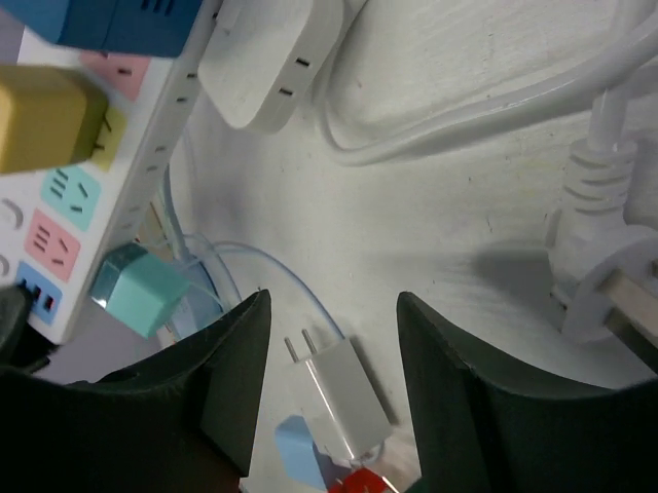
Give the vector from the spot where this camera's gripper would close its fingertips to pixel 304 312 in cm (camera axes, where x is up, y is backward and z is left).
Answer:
(-2.1, -11.7, 2.0)

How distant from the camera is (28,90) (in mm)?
154

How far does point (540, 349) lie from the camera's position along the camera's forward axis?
0.457 ft

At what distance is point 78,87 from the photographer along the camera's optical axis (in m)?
0.173

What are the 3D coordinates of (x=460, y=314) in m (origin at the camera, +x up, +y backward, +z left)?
(-0.025, -0.163, -0.050)

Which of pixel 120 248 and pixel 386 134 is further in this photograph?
pixel 120 248

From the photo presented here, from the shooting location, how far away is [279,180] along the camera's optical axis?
0.796ft

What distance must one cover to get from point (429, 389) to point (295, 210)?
158 mm

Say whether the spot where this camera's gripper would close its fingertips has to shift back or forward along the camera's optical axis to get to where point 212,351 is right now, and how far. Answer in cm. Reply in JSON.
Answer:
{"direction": "back", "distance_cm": 6.1}

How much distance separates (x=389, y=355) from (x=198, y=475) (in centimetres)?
14.4

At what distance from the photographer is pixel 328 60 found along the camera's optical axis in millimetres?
177

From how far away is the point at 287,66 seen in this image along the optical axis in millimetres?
145

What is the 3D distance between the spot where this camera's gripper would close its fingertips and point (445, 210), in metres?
0.055

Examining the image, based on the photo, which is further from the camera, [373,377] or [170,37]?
[373,377]

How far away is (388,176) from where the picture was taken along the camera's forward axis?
0.172m

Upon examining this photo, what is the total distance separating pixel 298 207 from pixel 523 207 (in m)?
0.134

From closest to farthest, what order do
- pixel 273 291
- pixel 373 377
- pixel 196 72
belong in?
pixel 196 72
pixel 373 377
pixel 273 291

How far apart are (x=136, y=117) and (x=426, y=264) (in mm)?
146

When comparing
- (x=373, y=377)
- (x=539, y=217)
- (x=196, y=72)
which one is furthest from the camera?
(x=373, y=377)

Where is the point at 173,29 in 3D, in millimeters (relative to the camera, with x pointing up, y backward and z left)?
(85, -152, 62)

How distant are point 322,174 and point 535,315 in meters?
0.120

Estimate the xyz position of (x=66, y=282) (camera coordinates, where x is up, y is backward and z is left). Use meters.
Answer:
(-0.018, -0.235, 0.159)

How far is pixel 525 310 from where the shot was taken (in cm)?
13.9

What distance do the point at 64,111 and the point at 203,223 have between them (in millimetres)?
206

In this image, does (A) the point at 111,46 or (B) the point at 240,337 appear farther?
(A) the point at 111,46

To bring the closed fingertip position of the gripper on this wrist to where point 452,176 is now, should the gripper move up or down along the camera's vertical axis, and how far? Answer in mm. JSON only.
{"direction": "up", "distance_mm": 46}

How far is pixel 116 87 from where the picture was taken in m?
0.180
